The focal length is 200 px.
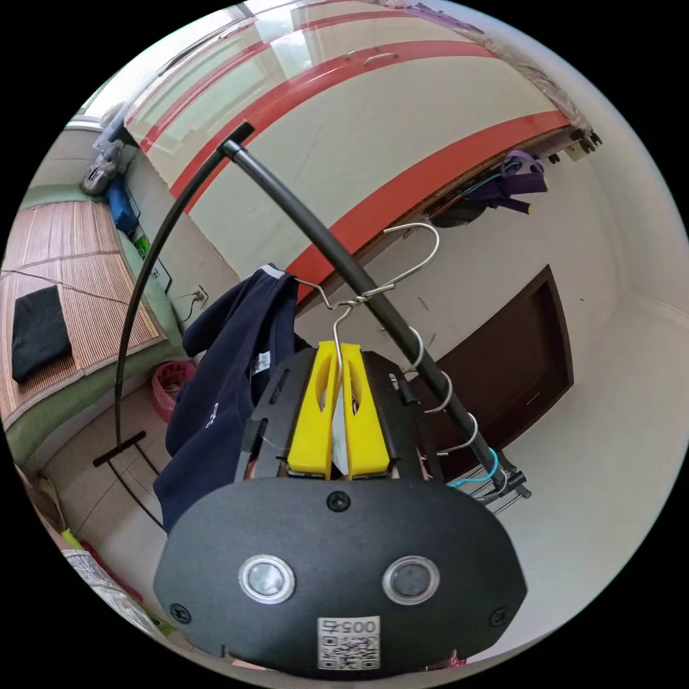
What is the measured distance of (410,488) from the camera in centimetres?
4.6

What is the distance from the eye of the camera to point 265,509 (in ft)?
0.133

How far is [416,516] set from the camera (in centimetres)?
4.0

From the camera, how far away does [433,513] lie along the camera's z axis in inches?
1.58

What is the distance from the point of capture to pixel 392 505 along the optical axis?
0.043 metres

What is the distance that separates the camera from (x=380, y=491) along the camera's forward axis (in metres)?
0.046

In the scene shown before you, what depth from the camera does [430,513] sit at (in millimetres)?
40

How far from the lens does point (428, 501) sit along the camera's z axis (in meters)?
0.043

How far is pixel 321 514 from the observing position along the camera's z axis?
0.135 feet
